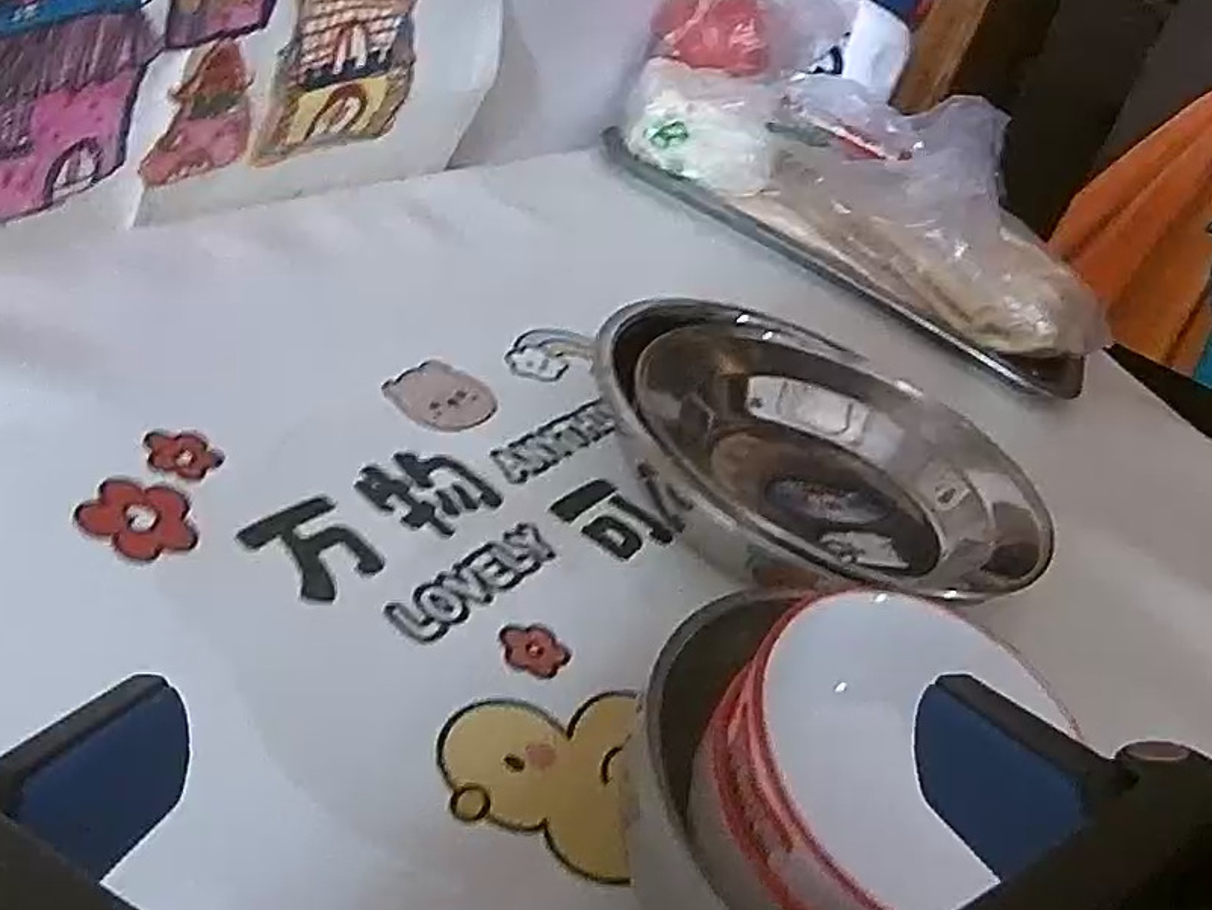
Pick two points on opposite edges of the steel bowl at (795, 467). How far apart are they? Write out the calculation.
True span ≈ 15.5 cm
Edges: (598, 353), (1013, 589)
Span in the image = √((1013 − 598)² + (589 − 353)²) = 477 px
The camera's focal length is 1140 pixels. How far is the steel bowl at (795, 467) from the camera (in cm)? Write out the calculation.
Distance from the camera = focal length × true span / span in the image = 1140 × 15.5 / 477 = 37.0 cm
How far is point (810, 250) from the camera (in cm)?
59.5
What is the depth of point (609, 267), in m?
0.512
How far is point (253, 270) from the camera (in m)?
0.397
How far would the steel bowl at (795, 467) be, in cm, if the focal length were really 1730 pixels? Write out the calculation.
Distance from the camera = focal length × true span / span in the image = 1730 × 15.5 / 477 = 56.2 cm
